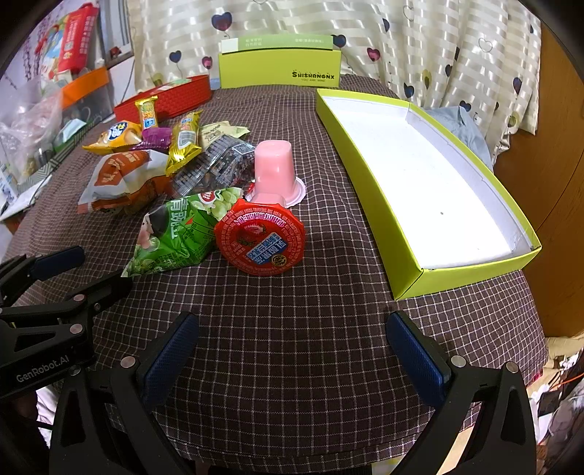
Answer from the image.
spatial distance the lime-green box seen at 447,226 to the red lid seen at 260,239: 146 millimeters.
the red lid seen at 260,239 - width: 48 millimeters.
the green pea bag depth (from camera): 118 millimeters.
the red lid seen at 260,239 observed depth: 116 millimeters.
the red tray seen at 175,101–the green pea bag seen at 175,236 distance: 325 millimeters.
